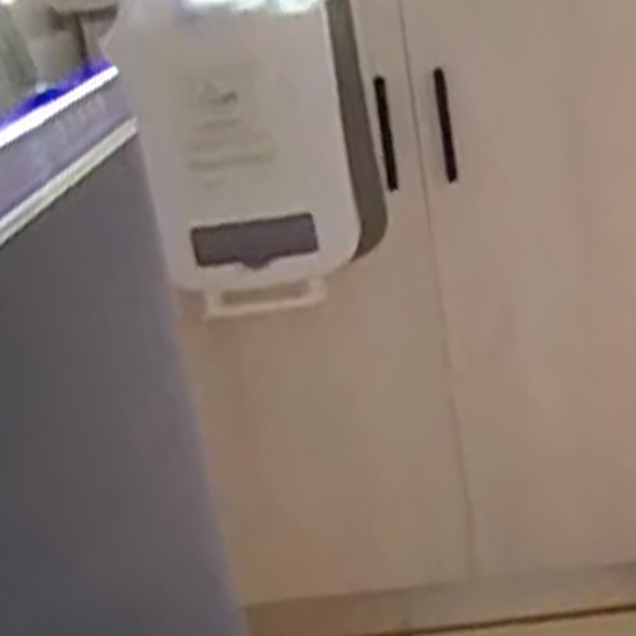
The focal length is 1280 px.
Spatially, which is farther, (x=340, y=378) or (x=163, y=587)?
(x=340, y=378)

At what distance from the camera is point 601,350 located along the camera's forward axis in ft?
4.834

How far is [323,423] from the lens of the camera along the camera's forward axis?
4.653 feet

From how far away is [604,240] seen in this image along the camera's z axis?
1441mm

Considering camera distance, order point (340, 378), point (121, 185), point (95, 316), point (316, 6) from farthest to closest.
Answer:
point (340, 378) > point (316, 6) > point (121, 185) > point (95, 316)

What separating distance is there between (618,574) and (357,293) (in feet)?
1.740

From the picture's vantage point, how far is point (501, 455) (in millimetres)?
1508

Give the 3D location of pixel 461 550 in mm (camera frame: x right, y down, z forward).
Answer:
(174, 283, 1548)

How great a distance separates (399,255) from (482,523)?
1.205ft

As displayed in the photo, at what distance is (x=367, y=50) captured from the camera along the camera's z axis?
1318 millimetres

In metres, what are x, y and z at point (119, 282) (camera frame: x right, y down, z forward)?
(-0.063, -0.011, 0.420)

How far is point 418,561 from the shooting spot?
1.541 meters

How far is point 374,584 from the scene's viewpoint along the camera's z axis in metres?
1.530

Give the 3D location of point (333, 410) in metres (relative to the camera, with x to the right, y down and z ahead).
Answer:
(0.017, 0.101, 1.408)

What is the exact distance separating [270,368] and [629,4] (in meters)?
0.577

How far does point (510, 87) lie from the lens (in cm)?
139.2

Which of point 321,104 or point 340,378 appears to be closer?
point 321,104

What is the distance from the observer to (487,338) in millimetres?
1446

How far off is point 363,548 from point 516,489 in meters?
0.198

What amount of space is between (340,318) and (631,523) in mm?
483

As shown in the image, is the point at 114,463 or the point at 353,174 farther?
the point at 353,174

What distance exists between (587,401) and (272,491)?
0.387 metres

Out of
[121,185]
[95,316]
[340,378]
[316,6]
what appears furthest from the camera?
[340,378]
